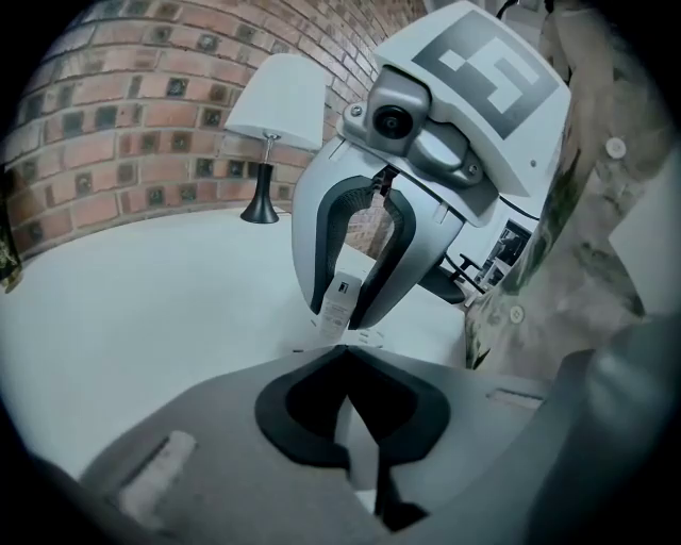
- the point at [318, 273]/the point at [454, 318] farther from lens: The point at [454, 318]
- camera range to the small white charger seen at [341, 301]: 11 centimetres
- the point at [349, 184] depth: 10 centimetres
- point-to-point distance the point at [298, 134]–the small white charger seen at [341, 301]: 29 centimetres
- extra depth of the point at [452, 331] over the point at [352, 155]: 12 centimetres
- line length the point at [454, 318] to the point at [362, 181]: 28 centimetres
